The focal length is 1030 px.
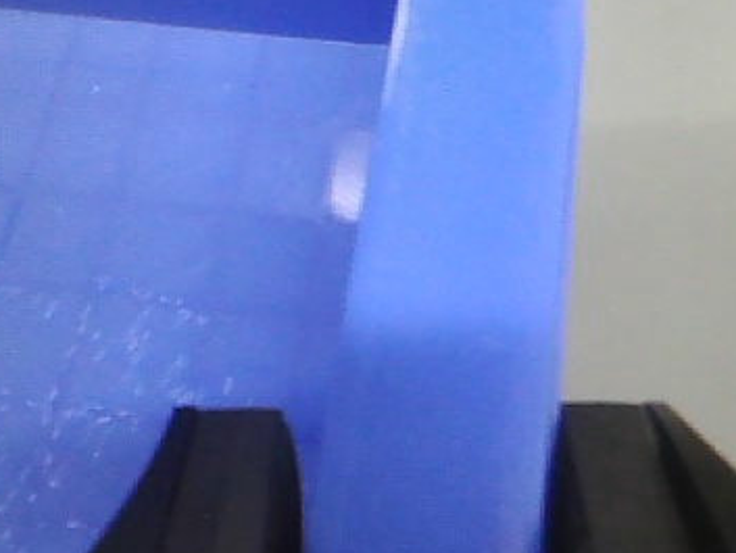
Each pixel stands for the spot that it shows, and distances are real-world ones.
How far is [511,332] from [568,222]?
1.6cm

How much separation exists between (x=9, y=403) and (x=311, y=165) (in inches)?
4.05

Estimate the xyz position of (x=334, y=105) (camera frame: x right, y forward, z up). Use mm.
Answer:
(-10, 307, 51)

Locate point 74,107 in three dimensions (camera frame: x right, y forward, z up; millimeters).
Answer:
(-88, 311, 51)

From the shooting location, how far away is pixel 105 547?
93 mm

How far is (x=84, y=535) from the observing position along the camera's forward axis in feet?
0.87

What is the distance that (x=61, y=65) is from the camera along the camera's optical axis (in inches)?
12.47

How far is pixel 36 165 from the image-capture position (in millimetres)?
305

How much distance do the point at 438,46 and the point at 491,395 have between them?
0.04m

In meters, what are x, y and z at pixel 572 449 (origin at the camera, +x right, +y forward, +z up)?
(0.020, 0.104, -0.017)

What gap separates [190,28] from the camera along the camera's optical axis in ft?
1.05

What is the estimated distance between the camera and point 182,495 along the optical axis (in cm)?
9.9

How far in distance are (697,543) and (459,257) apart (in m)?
0.04

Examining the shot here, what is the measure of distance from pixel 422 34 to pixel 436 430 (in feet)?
0.16

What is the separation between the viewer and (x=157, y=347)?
0.929 feet

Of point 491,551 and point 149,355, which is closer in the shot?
point 491,551

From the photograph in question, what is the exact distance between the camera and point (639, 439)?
4.17 inches

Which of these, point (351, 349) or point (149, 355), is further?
point (149, 355)

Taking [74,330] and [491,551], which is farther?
[74,330]

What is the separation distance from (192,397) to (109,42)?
11.7cm

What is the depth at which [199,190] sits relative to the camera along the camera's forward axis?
297 millimetres
